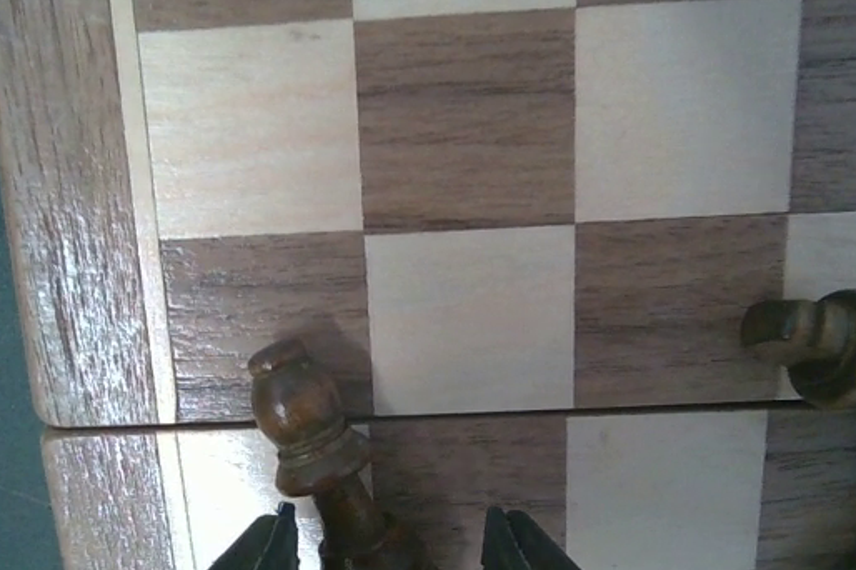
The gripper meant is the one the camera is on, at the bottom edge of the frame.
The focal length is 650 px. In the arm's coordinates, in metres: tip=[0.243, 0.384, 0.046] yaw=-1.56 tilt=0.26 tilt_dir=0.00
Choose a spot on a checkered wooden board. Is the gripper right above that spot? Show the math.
Checkered wooden board: at (517, 179)
Where the gripper would land: (390, 545)
Offset right in the image: about 0.019 m
Offset up in the image: about 0.053 m
Image right, in the arm's axes = (cos(yaw), sin(yaw)) = (cos(-1.56), sin(-1.56)) = (0.011, -1.000)
Image up, in the arm's axes = (-sin(yaw), cos(yaw)) = (1.000, 0.011)
Move = offset right * image right + offset up * image up = 0.019 * (0.011, -1.000) + 0.053 * (1.000, 0.011) = (0.053, -0.018) m
New position = tip + move = (0.243, 0.384) + (0.053, -0.018) = (0.296, 0.366) m
Length of the move = sqrt(0.053^2 + (-0.018)^2) = 0.056 m
Lined up (within 0.02 m)? 0.056 >= 0.02, so no
